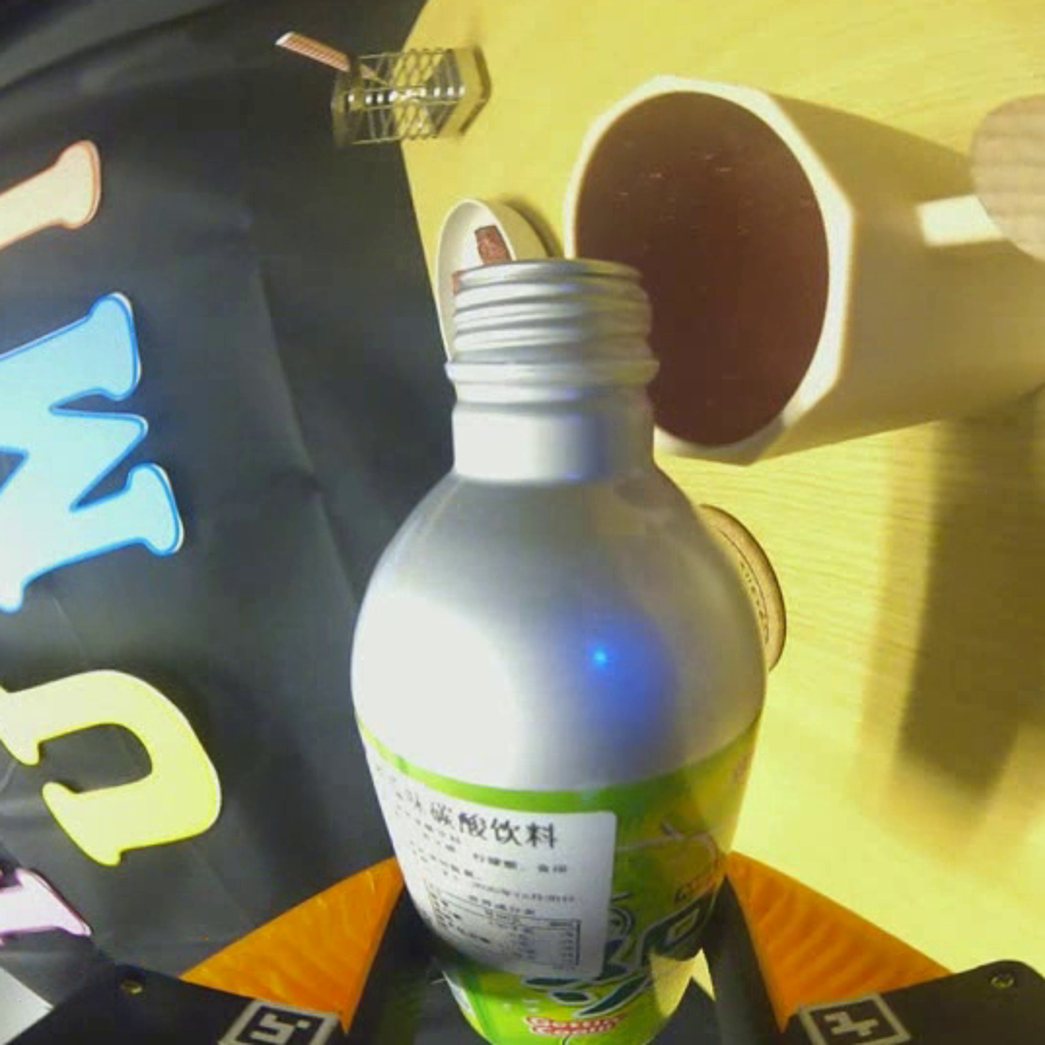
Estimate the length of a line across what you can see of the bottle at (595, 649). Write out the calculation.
Actual size: about 5.7 cm
Edges: (356, 713), (749, 609)
Size in the image = sqrt((749 - 356)^2 + (713 - 609)^2) = 407 px
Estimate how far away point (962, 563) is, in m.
0.198
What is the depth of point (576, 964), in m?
0.097
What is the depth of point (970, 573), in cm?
19.7
